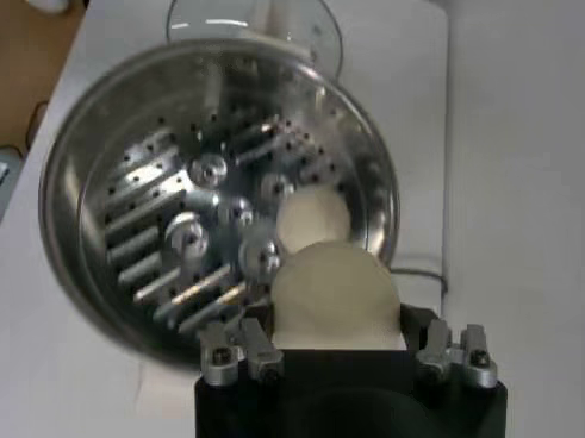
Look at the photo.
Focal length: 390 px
Guess how far the spot at (174,212) is from the lens. (Unit: inches) Tell me briefly.
Answer:
That's 15.4 inches.
what is distance of the held bun at (333,298) to the camera
(Unit: inches) Tell me briefly.
Answer:
It's roughly 8.9 inches from the lens.
Camera-wise, the spot at (520,139) or the spot at (398,211), which is closer? Tell me briefly.
Answer:
It's the spot at (398,211).
